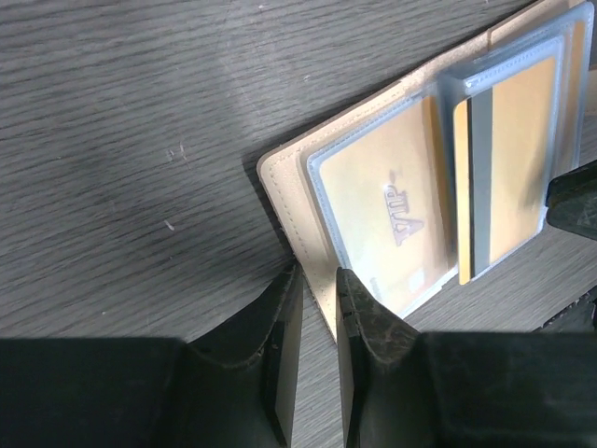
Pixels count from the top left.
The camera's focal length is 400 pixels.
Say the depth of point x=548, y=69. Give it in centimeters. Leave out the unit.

15.3

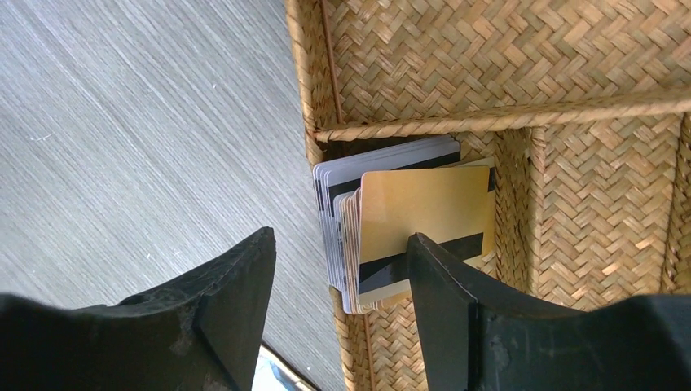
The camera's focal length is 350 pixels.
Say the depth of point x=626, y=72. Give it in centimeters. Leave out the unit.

16.7

